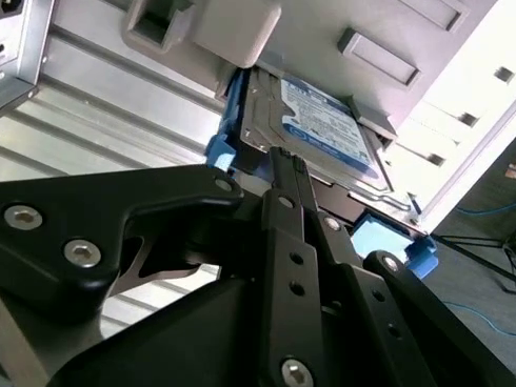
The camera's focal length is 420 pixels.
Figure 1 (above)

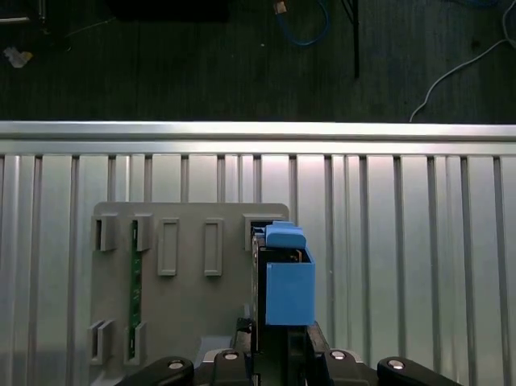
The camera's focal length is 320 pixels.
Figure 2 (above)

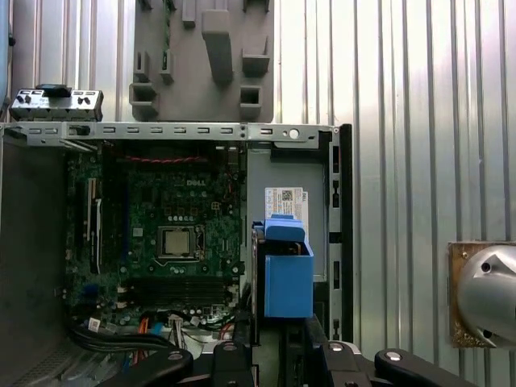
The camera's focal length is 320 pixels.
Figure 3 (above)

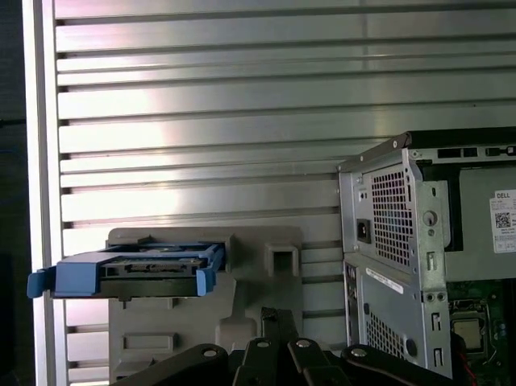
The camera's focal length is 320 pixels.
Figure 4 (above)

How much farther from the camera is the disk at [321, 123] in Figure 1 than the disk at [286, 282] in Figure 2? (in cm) 12.0 centimetres
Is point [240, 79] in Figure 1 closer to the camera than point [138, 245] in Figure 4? Yes
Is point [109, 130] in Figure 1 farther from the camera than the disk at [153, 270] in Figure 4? Yes
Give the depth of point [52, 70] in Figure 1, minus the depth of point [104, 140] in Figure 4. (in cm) -5.2 centimetres
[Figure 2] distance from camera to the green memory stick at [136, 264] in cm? About 31.6 centimetres
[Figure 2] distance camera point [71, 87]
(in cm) About 116.5 centimetres
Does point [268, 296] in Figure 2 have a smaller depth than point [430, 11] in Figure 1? Yes
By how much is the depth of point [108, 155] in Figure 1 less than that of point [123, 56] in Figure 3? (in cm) 12.0 centimetres
